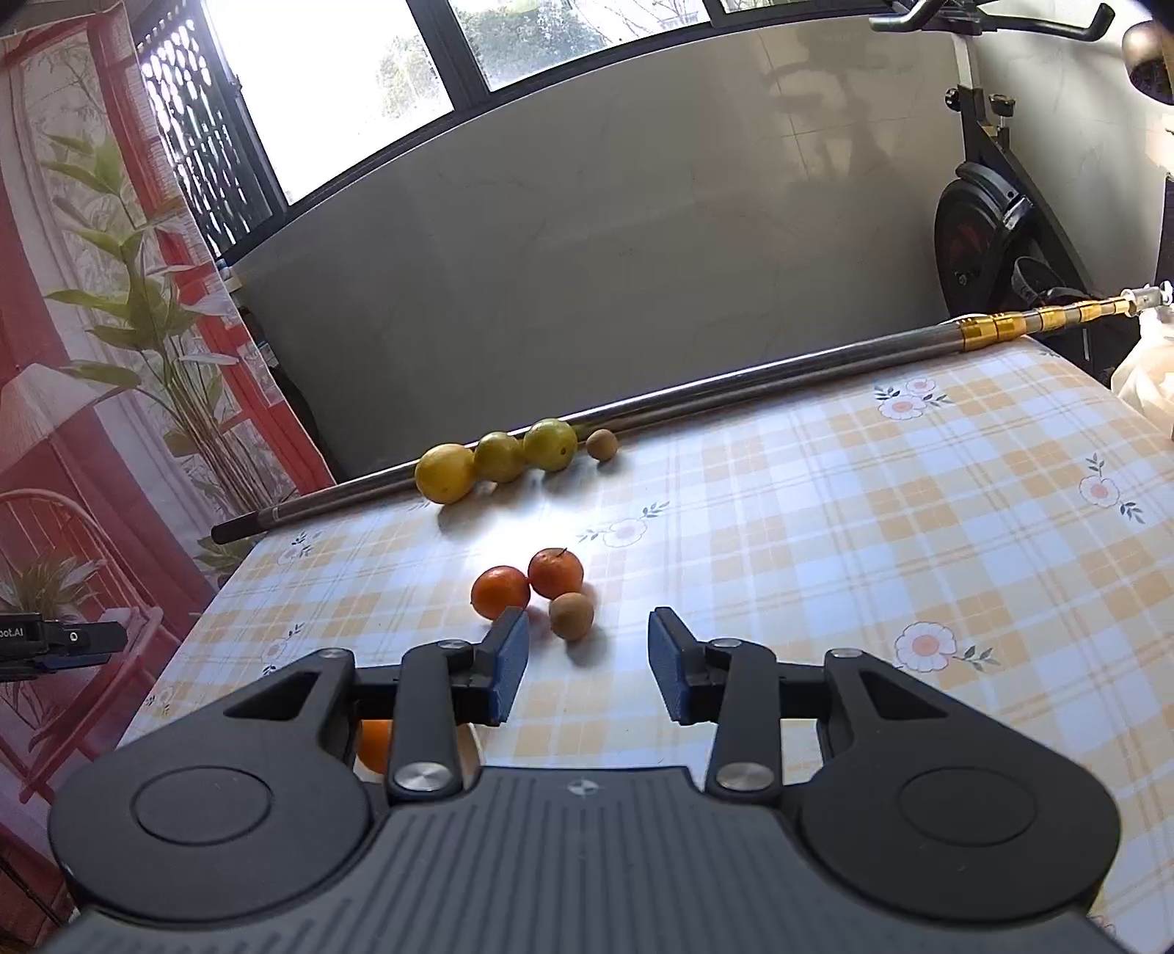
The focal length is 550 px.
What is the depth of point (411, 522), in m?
0.52
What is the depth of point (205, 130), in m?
1.34
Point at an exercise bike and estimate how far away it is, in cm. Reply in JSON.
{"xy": [1004, 253], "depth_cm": 75.3}
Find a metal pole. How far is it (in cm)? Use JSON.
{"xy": [972, 332], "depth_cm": 39.1}
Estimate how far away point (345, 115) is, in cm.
130.2
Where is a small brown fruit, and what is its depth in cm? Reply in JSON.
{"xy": [572, 614], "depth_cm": 30.5}
